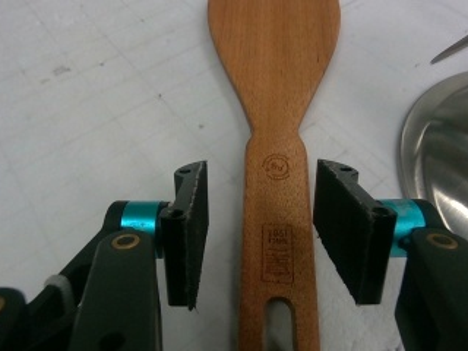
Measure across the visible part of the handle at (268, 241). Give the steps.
Physical size ≈ 2.3 cm
Edge pixels: (243, 243), (312, 240)
Size in pixels = sqrt((312 - 243)^2 + (243 - 240)^2) = 69 px
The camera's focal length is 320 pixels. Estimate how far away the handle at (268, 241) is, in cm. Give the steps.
Depth = focal length * physical size / size in pixels = 320 * 2.3 / 69 = 10.7 cm
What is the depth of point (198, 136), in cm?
14.3
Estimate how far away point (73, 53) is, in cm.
17.2
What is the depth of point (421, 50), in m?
0.174
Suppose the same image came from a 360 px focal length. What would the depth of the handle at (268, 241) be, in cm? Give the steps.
Depth = focal length * physical size / size in pixels = 360 * 2.3 / 69 = 12.0 cm
